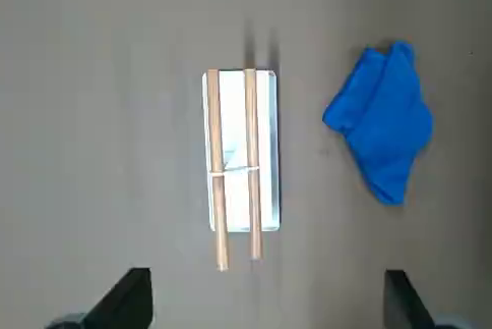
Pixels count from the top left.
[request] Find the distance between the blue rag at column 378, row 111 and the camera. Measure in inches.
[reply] I'd say 22.4 in.
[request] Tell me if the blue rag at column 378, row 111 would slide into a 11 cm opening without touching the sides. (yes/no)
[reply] No.
